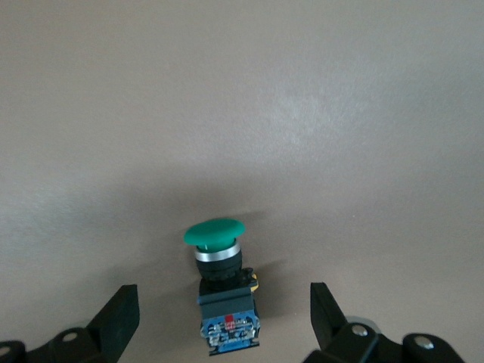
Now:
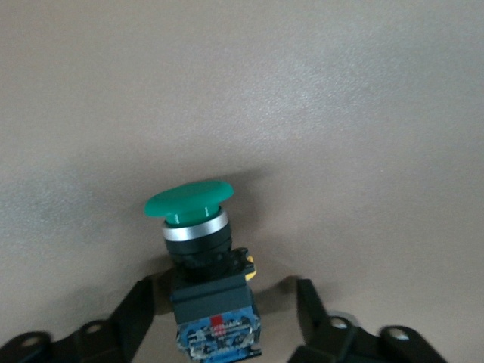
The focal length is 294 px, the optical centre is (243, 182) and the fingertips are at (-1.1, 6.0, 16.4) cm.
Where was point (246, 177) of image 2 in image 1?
[254, 216]
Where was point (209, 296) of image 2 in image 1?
[224, 301]
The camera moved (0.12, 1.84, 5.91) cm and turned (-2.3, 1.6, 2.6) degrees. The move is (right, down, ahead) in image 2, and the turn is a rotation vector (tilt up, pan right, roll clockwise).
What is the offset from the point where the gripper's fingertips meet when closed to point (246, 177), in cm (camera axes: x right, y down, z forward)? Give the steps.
Match in image 1: (254, 216)
Lens distortion: small
Without the rotation = (254, 216) rotated by (2.3, -1.6, -2.6) degrees = (247, 204)
Parallax in y = 204 - 177 = 27 px
Pixels from centre = 204 - 182 = 22 px
Depth = (focal length × move down - pixels from centre × move ahead) / parallax = (294 × 1.84 - 22 × 5.91) / 27 = (540.96 - 130.02) / 27 = 410.94 / 27 = 15.2 cm
Right of the camera = (x - centre x) × depth / focal length = (246 - 243) × 15.2 / 294 = 0.2 cm
Down from the camera = (y - centre y) × depth / focal length = (177 - 182) × 15.2 / 294 = -0.3 cm
Offset = (right, down, depth) - fingertips = (0.2, -0.3, 15.2) - (-1.1, 6.0, 16.4) = (1.3, -6.3, -1.2) cm
Would closing now pinch that exact spot? no
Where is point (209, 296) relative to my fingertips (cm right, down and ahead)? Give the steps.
Match in image 1: (224, 301)
Lens distortion: small
Without the rotation = (224, 301) rotated by (2.3, -1.6, -2.6) degrees = (221, 289)
Parallax in x = 221 - 209 = 12 px
Pixels from centre = 221 - 243 = -22 px
Depth = (focal length × move right - pixels from centre × move ahead) / parallax = (294 × 0.12 - (-22) × 5.91) / 12 = (35.28 - (-130.02)) / 12 = 165.3 / 12 = 13.8 cm
Right of the camera = (x - centre x) × depth / focal length = (209 - 243) × 13.8 / 294 = -1.6 cm
Down from the camera = (y - centre y) × depth / focal length = (296 - 182) × 13.8 / 294 = 5.4 cm
Offset = (right, down, depth) - fingertips = (-1.6, 5.4, 13.8) - (-1.1, 6.0, 16.4) = (-0.5, -0.6, -2.6) cm
Would closing now pinch that exact spot? yes
